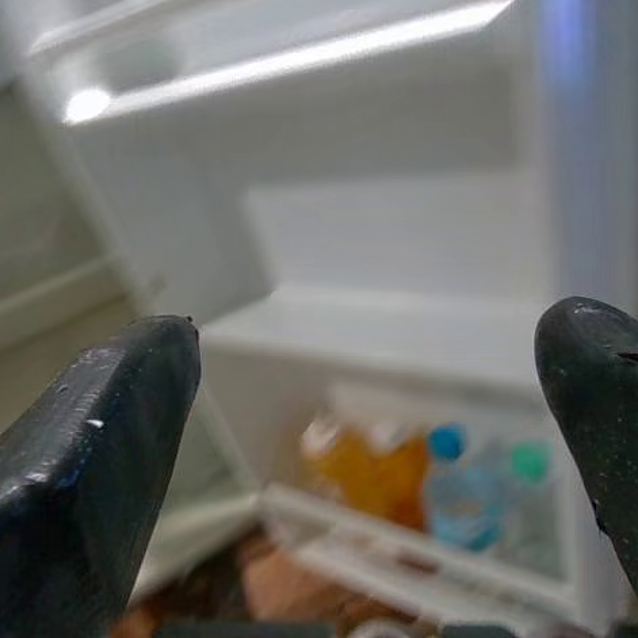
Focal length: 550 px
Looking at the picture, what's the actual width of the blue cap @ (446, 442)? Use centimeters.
3.2 cm.
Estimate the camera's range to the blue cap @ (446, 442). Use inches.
18.9 in.
